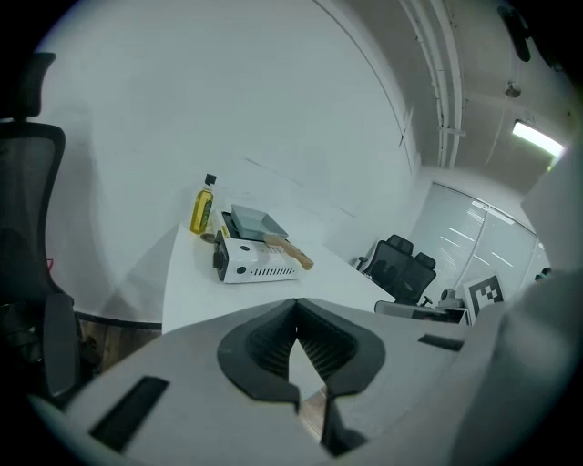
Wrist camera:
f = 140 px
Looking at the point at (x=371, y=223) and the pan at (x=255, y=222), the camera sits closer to the pan at (x=255, y=222).
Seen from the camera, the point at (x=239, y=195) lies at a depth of 552 millimetres.
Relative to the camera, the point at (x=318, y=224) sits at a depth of 902 millimetres.
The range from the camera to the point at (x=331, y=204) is 892 millimetres.
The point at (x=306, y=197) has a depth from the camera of 753 millimetres.
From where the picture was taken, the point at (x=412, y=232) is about 1946 millimetres away.
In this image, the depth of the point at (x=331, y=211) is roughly 921 millimetres.
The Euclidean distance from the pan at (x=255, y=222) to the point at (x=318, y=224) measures 493 millimetres.
